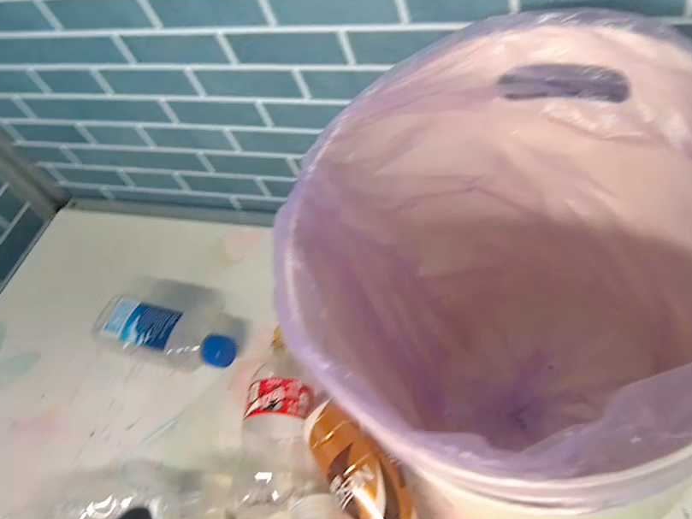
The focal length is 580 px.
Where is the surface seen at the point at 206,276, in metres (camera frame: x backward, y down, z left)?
(-0.745, 0.017, 0.162)

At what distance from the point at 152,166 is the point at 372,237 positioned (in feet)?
1.608

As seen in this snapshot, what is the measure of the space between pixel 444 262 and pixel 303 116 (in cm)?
23.2

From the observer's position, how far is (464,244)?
0.482m

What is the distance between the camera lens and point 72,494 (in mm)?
649

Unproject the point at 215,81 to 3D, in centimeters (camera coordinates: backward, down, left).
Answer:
(-61.5, -17.4, 13.1)

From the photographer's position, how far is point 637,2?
37.8 centimetres

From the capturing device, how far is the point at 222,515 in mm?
581

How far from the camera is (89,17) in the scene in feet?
1.957

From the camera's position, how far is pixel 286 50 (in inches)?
21.36

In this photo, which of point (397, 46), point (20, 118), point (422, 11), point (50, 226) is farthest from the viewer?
point (50, 226)

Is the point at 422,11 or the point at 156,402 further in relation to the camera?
the point at 156,402

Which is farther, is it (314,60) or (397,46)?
(314,60)

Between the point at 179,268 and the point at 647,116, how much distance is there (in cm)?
58.9

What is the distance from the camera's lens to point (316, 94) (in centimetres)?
58.0

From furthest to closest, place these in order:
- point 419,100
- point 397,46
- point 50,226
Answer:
point 50,226
point 397,46
point 419,100

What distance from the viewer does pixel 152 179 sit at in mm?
829

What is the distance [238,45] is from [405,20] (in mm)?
176

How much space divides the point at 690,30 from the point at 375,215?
0.871ft

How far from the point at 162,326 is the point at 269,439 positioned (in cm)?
15.7

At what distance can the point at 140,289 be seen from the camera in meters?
0.768

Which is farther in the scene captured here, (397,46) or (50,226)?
(50,226)

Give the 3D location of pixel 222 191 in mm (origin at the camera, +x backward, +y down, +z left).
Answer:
(-801, -86, 156)
